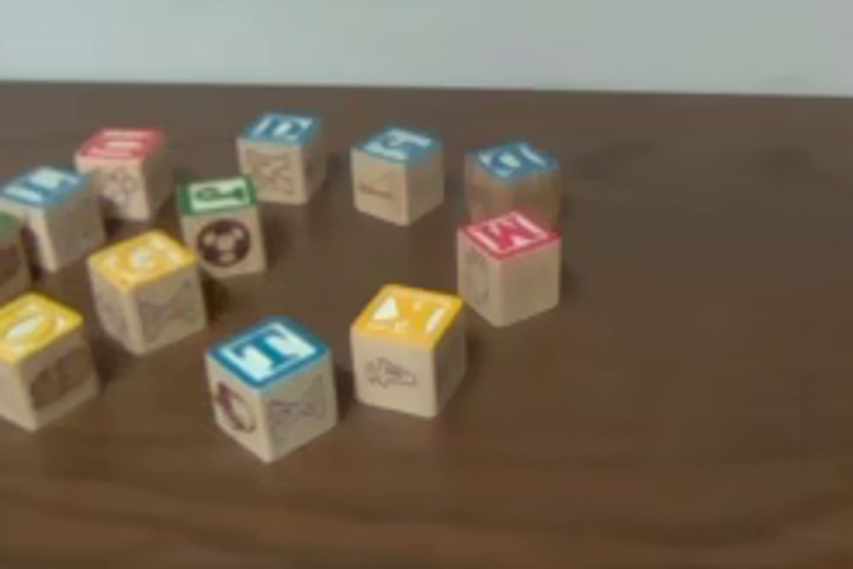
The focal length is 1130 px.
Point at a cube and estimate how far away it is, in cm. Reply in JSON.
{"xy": [268, 366], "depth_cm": 35.3}
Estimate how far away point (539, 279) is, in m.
0.423
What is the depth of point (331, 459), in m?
0.361
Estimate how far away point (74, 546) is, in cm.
32.9
